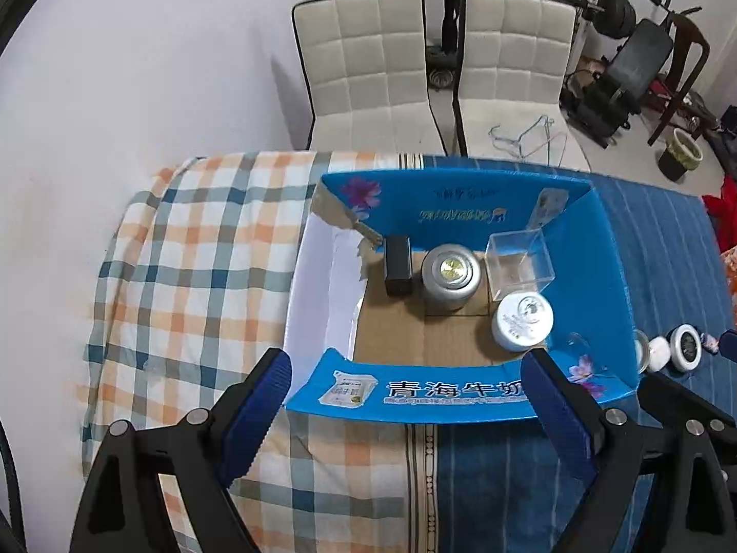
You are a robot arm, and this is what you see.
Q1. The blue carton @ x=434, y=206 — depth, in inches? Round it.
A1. 14 in.

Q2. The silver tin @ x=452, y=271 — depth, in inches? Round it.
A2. 13 in.

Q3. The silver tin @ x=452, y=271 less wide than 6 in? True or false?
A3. True.

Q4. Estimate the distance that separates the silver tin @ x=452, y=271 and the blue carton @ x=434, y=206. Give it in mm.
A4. 78 mm.

